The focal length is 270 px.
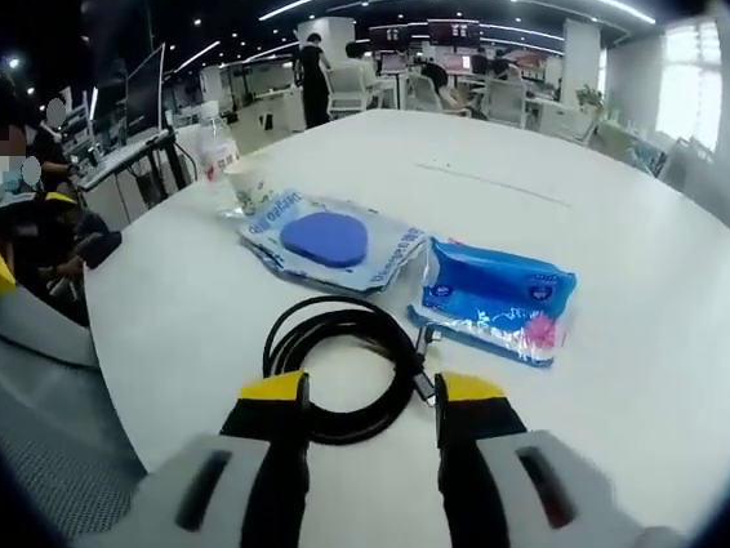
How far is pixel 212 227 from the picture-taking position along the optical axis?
0.362 meters

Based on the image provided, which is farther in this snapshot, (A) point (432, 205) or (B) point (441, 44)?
(B) point (441, 44)

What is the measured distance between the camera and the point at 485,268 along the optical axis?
0.206m

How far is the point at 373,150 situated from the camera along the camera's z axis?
1.822 feet

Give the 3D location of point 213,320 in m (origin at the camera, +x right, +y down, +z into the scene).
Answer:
(-0.145, 0.046, 0.230)

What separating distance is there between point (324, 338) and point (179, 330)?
0.496ft

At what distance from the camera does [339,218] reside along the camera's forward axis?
0.315m

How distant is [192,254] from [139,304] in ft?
0.336

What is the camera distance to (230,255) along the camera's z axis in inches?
11.97

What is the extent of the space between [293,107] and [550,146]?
4.137 meters

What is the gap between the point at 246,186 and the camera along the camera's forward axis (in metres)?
0.310

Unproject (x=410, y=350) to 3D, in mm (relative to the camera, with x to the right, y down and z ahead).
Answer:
(32, 54, 184)

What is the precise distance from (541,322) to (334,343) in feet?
0.553

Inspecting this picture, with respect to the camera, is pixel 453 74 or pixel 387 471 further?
pixel 453 74

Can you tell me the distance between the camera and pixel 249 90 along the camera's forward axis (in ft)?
13.585

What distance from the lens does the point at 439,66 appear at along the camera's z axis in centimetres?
171.2

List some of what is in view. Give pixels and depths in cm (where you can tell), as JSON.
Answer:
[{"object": "table", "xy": [623, 187]}, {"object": "cable coil", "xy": [339, 355]}, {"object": "packet", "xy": [497, 297], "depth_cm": 20.7}]

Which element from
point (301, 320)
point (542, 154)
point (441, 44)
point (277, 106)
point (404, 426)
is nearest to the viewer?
point (404, 426)
